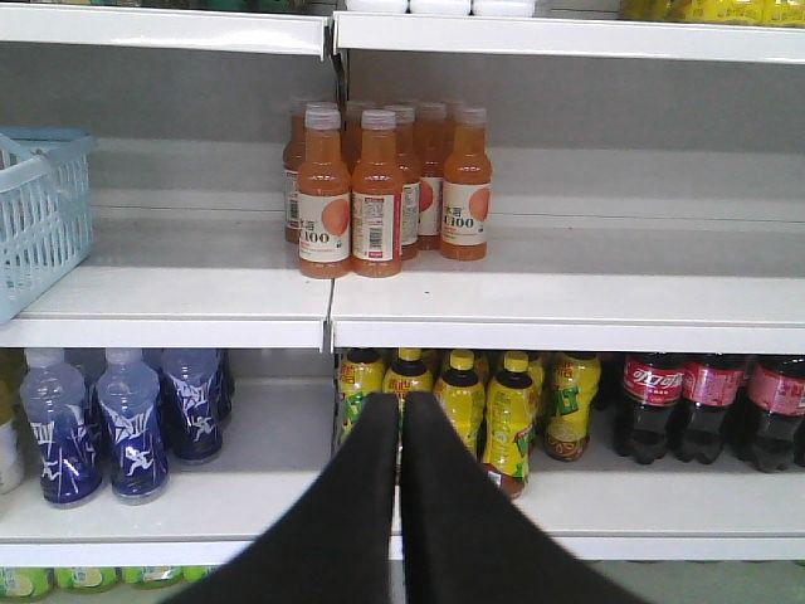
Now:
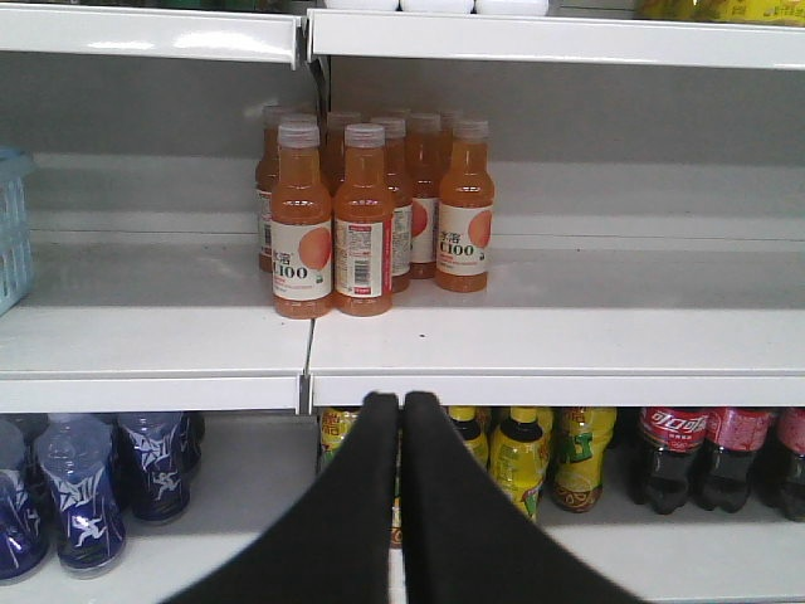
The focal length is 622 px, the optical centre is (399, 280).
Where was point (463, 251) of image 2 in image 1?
[464, 223]
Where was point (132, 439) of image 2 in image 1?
[175, 386]
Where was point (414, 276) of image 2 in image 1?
[421, 247]
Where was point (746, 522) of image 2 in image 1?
[720, 472]
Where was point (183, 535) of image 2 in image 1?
[217, 472]
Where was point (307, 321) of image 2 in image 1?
[328, 280]
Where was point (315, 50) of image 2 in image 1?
[339, 45]
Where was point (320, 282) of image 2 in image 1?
[339, 247]
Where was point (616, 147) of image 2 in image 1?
[605, 135]
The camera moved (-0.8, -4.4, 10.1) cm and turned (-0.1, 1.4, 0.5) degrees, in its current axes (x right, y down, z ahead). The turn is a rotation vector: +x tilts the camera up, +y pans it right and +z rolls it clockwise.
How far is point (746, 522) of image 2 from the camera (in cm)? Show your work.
Same point in image 1: (720, 472)
Lens distortion: small
With the camera's turn undone = (720, 472) rotated by (0.1, -1.4, -0.5) degrees = (702, 466)
Parallax in y = 466 − 522 = -56 px
Pixels from centre = 466 − 280 = 186 px
Depth = (focal length × move down − pixels from centre × move ahead) / parallax = (622 × (-4.4) − 186 × 10.1) / (-56) = (-2736.8 − 1878.6) / (-56) = -4615.4 / (-56) = 82.4 cm
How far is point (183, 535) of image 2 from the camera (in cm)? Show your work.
Same point in image 1: (217, 472)
Lens distortion: small
With the camera's turn undone = (217, 472) rotated by (0.1, -1.4, -0.5) degrees = (202, 474)
Parallax in y = 474 − 535 = -61 px
Pixels from centre = 474 − 280 = 194 px
Depth = (focal length × move down − pixels from centre × move ahead) / parallax = (622 × (-4.4) − 194 × 10.1) / (-61) = (-2736.8 − 1959.4) / (-61) = -4696.2 / (-61) = 77.0 cm
